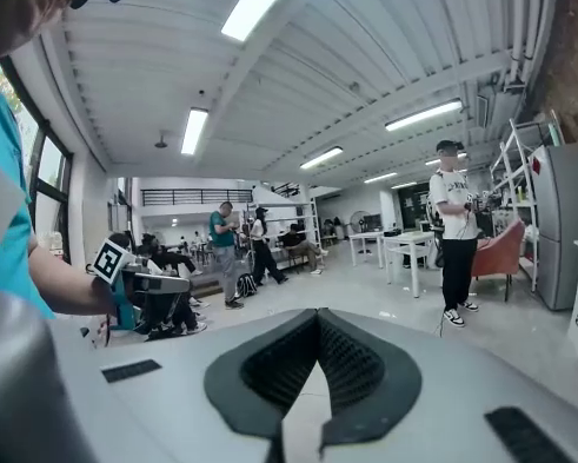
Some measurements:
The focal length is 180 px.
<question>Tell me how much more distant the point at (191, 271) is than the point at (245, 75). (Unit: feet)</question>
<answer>9.2</answer>
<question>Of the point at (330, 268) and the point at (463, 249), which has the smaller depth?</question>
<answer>point at (463, 249)</answer>
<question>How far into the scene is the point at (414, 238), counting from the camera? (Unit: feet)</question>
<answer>6.1</answer>
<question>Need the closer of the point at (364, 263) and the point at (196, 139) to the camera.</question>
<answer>point at (196, 139)</answer>
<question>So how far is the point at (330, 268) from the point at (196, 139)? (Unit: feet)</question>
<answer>12.6</answer>
